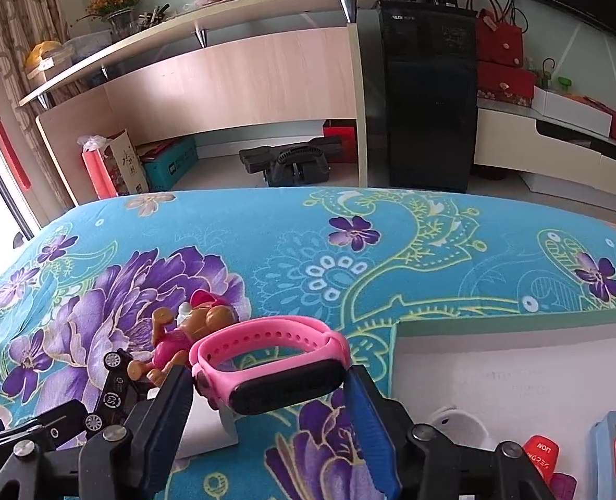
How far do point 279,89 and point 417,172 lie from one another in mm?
638

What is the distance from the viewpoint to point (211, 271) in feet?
0.843

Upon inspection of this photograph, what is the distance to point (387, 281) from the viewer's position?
0.744 ft

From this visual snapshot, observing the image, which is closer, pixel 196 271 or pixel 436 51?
pixel 196 271

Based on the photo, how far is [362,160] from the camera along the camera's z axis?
90.2 cm

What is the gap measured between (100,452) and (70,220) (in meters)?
0.458

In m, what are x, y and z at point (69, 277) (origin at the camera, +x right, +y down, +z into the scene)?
(-0.254, 0.023, 0.272)

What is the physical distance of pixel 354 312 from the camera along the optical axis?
0.209 metres

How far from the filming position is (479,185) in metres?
1.186

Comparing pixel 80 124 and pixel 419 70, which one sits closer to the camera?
pixel 419 70

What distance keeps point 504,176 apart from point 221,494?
153.0cm

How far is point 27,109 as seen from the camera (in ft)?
2.896

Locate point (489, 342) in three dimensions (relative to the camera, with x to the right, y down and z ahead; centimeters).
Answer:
(11.6, 5.3, 17.1)

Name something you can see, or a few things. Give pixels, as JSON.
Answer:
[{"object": "red tube", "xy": [541, 455]}, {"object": "pink watch", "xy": [275, 366]}]

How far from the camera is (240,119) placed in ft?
4.335

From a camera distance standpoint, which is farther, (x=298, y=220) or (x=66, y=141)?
(x=66, y=141)

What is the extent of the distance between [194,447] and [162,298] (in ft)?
0.457

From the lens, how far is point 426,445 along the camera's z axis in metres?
0.067
